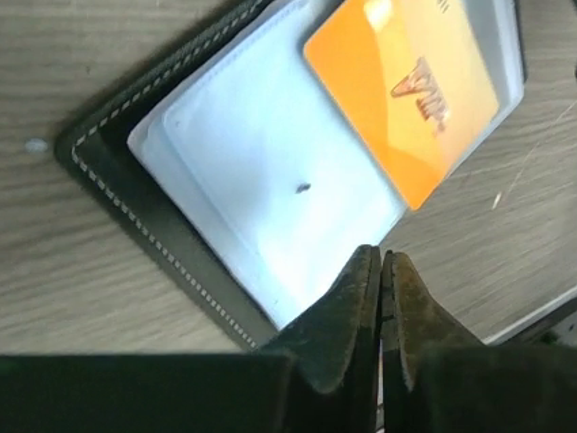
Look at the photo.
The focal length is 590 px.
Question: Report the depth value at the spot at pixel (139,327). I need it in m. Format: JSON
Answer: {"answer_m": 0.173}

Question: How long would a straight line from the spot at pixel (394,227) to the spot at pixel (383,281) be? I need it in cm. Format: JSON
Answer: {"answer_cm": 11.5}

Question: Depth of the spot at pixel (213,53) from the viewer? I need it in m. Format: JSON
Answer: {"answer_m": 0.147}

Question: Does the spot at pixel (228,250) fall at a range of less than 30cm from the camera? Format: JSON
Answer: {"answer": true}

